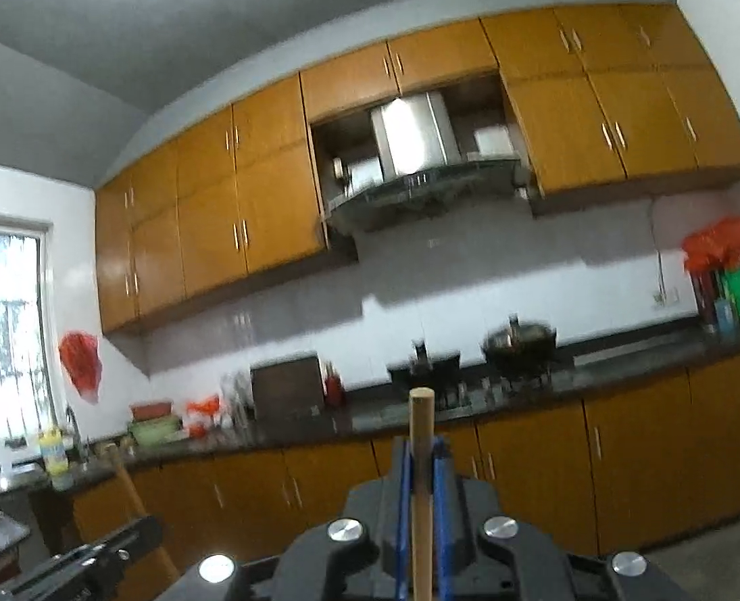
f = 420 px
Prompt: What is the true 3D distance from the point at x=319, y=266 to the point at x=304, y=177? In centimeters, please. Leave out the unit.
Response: 44.2

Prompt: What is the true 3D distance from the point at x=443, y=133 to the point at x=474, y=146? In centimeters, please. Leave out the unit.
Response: 33.8

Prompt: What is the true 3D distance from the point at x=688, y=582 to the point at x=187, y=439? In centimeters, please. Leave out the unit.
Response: 237.4

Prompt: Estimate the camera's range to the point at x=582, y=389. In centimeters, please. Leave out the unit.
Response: 122.7

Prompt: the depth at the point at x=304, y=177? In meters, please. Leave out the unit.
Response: 1.809

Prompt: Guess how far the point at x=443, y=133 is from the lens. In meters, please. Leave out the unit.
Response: 1.701

